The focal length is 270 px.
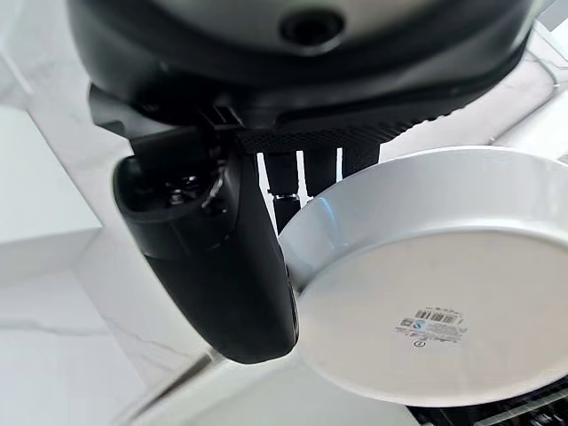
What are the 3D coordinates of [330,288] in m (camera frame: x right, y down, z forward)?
(0.018, 0.027, 0.103)

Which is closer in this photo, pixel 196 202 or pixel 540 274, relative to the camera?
pixel 196 202

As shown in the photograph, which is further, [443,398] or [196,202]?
[443,398]

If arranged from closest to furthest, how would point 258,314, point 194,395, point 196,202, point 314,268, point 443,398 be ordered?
1. point 196,202
2. point 258,314
3. point 314,268
4. point 443,398
5. point 194,395

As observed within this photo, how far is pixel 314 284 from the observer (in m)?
0.100

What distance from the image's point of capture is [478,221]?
0.279 feet

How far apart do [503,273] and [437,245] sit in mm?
33

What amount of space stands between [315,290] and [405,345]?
0.218 ft

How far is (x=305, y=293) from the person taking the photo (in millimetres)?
103

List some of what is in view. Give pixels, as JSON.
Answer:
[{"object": "plate", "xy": [425, 302]}]

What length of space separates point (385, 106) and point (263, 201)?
34mm

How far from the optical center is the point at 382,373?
14.8cm

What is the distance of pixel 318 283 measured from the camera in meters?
0.100

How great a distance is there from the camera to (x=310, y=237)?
0.101m

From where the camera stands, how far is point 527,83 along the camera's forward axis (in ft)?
2.015

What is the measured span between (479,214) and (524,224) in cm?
1.7

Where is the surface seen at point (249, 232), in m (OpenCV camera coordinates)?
(-0.008, 0.003, 0.061)

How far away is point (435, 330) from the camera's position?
123 millimetres
